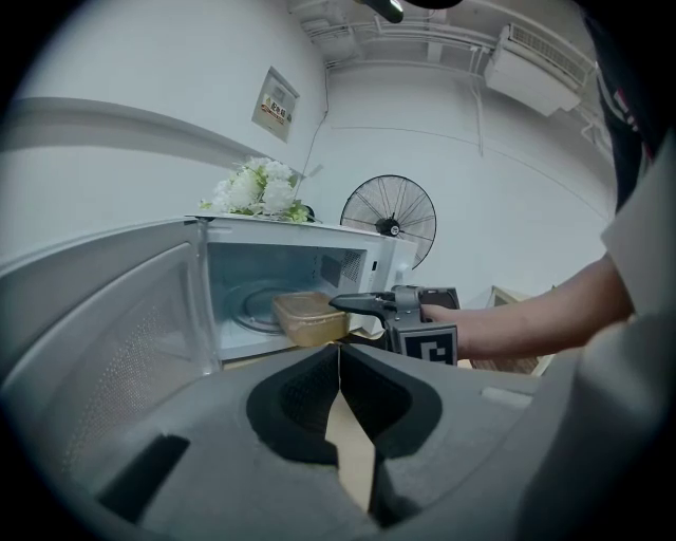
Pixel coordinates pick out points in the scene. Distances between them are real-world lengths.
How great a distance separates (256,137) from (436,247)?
1.857m

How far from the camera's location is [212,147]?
0.744 meters

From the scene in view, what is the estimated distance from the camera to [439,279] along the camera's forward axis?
1525mm

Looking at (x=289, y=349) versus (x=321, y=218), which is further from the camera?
(x=321, y=218)

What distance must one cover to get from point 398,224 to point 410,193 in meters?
0.248

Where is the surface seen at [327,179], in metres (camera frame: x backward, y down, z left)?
(-1.650, -0.990, 0.115)

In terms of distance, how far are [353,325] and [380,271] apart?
0.510ft

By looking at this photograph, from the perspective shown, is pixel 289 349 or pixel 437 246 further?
pixel 437 246

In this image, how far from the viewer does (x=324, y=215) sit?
1.747 metres

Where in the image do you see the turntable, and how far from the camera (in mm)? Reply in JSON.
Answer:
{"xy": [258, 310], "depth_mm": 352}

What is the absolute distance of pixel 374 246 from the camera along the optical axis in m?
0.342

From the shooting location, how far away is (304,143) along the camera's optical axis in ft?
4.628

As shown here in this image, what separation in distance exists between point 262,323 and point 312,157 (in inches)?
72.74

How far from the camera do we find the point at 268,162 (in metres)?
0.216

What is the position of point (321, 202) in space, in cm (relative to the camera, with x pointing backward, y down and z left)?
(-172.6, -73.8, 18.8)

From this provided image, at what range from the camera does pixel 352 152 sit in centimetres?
151.0

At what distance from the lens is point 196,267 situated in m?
0.152

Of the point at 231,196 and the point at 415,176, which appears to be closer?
the point at 231,196
